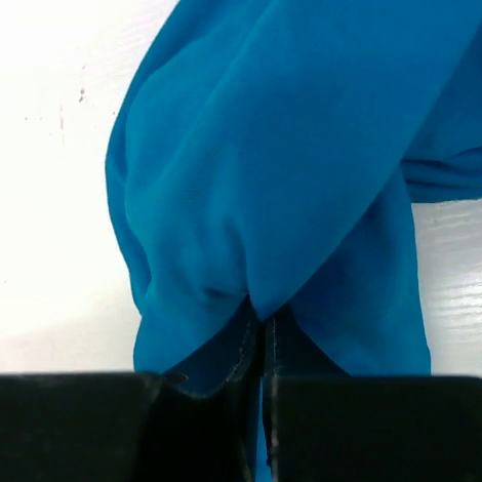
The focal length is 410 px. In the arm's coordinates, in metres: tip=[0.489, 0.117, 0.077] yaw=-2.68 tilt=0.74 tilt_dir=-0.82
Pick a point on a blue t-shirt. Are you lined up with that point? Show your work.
Blue t-shirt: pixel (288, 173)
Going straight down, the gripper lands at: (293, 274)
Error right in the picture ~ 0.013 m
Error up in the picture ~ 0.045 m
Picture right, in the arm's axes = (cos(yaw), sin(yaw)) = (cos(-2.68), sin(-2.68)) = (-0.895, -0.445)
Picture up, in the arm's axes = (-sin(yaw), cos(yaw)) = (0.445, -0.895)
Move = error right * picture right + error up * picture up = 0.013 * (-0.895, -0.445) + 0.045 * (0.445, -0.895) = (0.008, -0.046) m
New position = tip + move = (0.489, 0.117) + (0.008, -0.046) = (0.497, 0.071) m
Distance to move = sqrt(0.008**2 + (-0.046)**2) = 0.047 m
Lined up (within 0.02 m)? 0.047 >= 0.02, so no
